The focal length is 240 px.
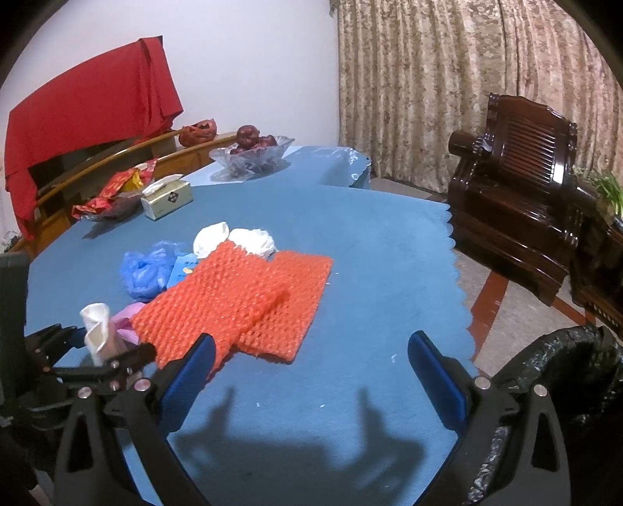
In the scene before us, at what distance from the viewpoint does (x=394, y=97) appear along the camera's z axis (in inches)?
65.72

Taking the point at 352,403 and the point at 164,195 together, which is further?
the point at 164,195

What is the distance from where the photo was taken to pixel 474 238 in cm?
101.0

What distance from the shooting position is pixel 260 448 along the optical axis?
0.425ft

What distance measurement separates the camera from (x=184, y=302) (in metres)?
0.199

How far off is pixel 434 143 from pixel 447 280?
1962 mm

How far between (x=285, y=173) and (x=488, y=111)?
150.9cm

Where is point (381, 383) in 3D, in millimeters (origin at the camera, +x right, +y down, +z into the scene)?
(55, 93, 168)

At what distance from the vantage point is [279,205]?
1.448ft

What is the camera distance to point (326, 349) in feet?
0.650

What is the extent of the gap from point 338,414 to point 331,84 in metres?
2.669

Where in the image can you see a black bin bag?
[553, 374]

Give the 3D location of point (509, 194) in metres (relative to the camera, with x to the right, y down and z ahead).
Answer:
(1.105, -0.398, 0.951)

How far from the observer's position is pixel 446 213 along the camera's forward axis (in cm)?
36.9

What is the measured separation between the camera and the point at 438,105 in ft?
4.723

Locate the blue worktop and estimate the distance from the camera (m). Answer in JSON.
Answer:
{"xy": [382, 249], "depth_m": 0.311}

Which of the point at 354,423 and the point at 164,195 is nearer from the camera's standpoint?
the point at 354,423

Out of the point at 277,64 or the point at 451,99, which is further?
the point at 277,64

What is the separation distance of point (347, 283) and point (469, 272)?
102.4 centimetres
